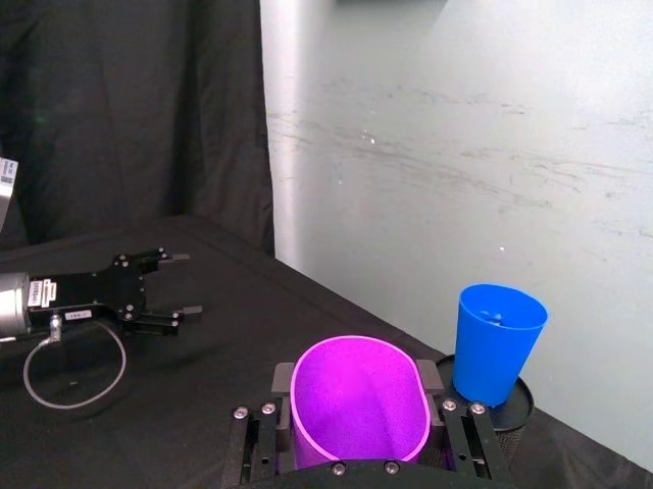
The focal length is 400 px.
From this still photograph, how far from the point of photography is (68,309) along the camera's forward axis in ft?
1.211

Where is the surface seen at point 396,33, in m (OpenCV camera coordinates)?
(0.136, -0.409, 0.769)

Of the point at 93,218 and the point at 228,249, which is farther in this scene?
the point at 93,218

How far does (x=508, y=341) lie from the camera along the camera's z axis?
279 millimetres

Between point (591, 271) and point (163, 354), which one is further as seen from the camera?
point (591, 271)

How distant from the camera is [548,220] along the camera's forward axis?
66.5 cm

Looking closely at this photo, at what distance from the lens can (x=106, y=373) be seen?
0.453m

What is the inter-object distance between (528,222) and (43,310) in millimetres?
695

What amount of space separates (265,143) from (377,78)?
1.053 ft

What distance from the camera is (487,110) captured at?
0.687 m

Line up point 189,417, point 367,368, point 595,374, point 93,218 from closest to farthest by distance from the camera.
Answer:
point 367,368
point 189,417
point 595,374
point 93,218

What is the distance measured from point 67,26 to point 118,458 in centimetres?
69.8

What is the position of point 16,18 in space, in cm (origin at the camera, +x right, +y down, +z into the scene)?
(-49.3, -36.2, 63.8)

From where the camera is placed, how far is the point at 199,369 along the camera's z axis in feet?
1.546

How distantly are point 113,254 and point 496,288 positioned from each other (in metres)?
0.660

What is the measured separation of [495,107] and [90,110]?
729 mm

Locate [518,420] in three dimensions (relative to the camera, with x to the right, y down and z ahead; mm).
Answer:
(146, 133, 303)

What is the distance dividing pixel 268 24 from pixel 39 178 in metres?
0.637

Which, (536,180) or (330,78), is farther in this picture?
(330,78)

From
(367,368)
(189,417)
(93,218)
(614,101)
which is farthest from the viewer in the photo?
(93,218)

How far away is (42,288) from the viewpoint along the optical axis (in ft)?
1.225

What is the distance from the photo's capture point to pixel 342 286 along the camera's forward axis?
1.093m

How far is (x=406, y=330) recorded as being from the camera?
3.165 ft
